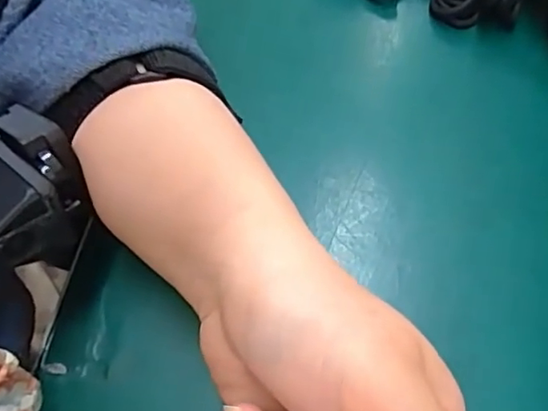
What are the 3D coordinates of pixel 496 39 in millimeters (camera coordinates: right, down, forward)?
(130, -96, 313)

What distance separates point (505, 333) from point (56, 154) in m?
0.203

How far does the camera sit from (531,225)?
0.858 ft

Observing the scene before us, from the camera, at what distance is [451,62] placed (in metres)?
0.316

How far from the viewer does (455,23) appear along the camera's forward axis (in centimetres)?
32.0

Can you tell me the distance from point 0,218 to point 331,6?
24.0 cm

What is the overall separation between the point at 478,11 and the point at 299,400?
258 millimetres

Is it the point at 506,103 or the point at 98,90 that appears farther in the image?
the point at 506,103

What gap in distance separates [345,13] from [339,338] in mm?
266

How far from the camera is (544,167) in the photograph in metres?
0.271

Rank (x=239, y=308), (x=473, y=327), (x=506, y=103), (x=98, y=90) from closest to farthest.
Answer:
(x=239, y=308), (x=98, y=90), (x=473, y=327), (x=506, y=103)

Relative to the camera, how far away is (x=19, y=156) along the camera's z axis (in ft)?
0.694

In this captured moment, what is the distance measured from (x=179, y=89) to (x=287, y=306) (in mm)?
113

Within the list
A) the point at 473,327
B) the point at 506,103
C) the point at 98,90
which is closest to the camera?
the point at 98,90

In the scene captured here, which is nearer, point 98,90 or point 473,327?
point 98,90

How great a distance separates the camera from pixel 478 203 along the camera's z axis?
10.84 inches

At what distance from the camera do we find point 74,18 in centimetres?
22.7

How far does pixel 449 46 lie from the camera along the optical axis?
12.64 inches

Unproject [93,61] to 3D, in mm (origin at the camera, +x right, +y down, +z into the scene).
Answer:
(-65, -53, 223)

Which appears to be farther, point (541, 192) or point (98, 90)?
point (541, 192)

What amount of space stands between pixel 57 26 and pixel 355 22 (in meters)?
0.186

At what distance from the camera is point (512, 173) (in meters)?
0.275

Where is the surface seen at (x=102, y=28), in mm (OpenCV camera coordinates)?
(-63, -66, 228)
